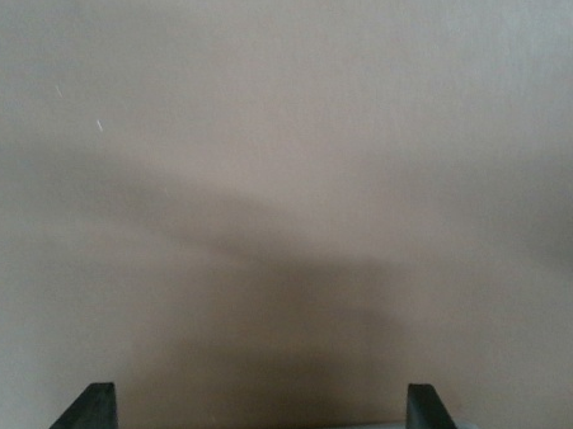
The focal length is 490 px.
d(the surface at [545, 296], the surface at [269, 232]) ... 17 cm
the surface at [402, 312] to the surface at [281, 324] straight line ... 7 cm
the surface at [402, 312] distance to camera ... 30 cm
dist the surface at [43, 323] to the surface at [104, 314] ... 4 cm
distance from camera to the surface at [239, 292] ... 29 cm
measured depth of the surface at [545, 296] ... 29 cm
